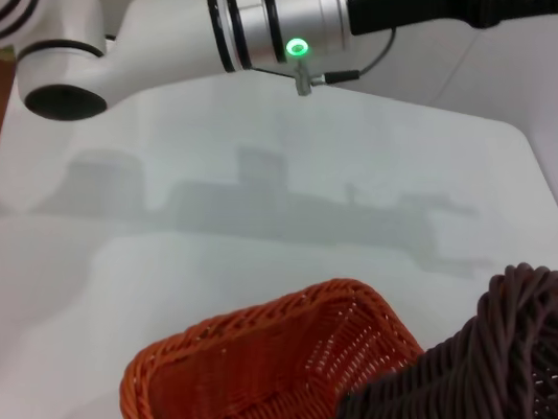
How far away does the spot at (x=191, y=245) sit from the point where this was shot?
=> The spot at (x=191, y=245) sits about 54.7 cm away.
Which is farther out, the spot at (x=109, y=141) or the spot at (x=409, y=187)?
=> The more distant is the spot at (x=409, y=187).
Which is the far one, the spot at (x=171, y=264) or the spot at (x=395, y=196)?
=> The spot at (x=395, y=196), it's more distant.
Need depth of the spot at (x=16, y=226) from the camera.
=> 50.7 cm, roughly.
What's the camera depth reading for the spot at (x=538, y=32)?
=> Somewhere near 82.2 cm.
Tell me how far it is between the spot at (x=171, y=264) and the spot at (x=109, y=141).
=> 14.4 cm
